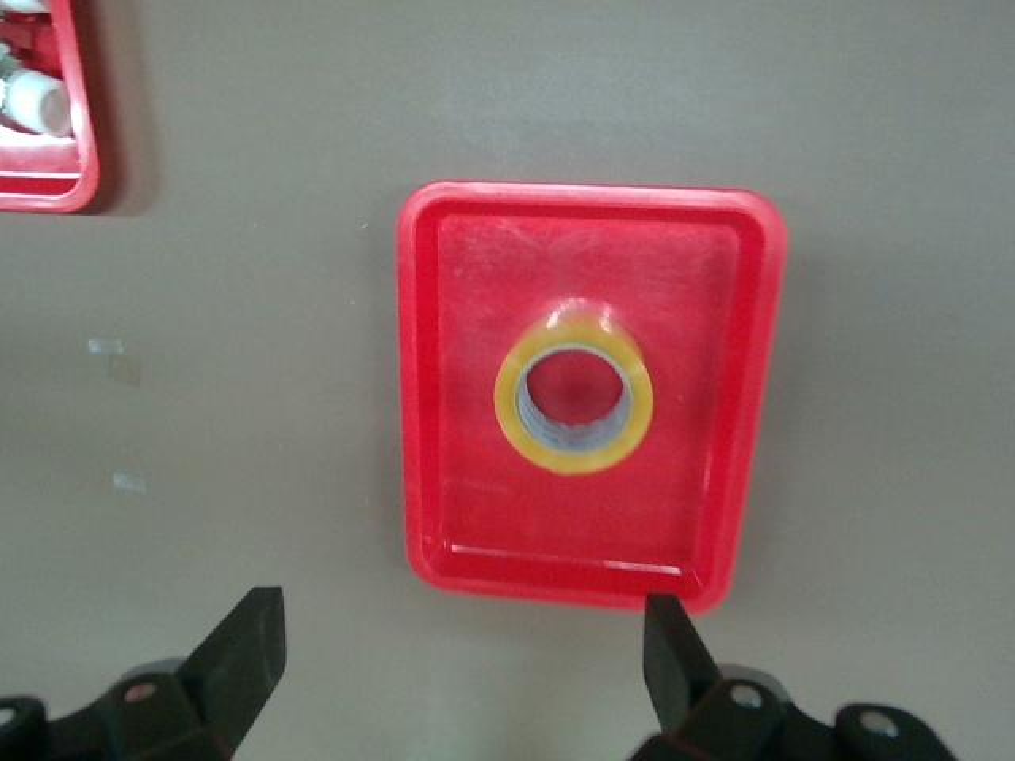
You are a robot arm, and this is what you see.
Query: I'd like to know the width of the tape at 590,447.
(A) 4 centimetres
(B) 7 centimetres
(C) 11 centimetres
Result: C
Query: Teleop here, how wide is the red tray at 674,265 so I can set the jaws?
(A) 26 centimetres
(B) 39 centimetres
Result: A
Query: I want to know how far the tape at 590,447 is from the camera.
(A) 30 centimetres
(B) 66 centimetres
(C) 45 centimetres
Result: C
